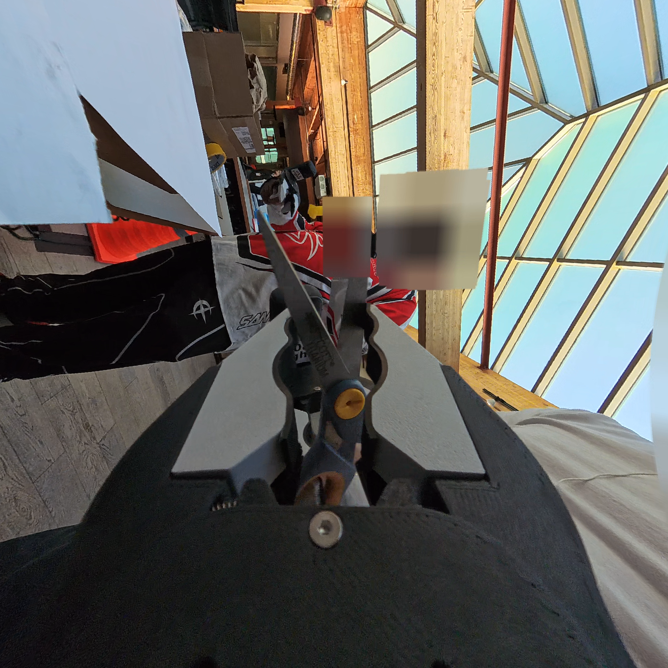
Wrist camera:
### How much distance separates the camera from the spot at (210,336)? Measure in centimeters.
~81.5 cm

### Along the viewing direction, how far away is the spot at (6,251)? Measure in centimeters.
~101.6 cm

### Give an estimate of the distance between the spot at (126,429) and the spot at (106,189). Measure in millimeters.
~1676 mm

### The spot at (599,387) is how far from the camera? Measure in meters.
~3.292 m

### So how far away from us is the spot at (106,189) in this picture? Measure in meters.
~0.302 m

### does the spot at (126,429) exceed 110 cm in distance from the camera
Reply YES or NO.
YES

